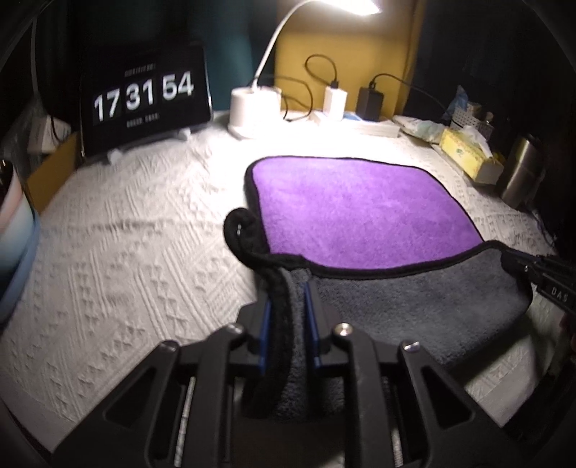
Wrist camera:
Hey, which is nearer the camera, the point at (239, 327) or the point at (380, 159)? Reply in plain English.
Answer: The point at (239, 327), it seems.
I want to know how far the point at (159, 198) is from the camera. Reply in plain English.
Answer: Somewhere near 222 mm.
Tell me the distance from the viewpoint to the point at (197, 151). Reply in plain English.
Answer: Around 299 mm.
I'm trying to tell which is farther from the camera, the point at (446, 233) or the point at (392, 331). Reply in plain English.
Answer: The point at (446, 233) lies farther out.
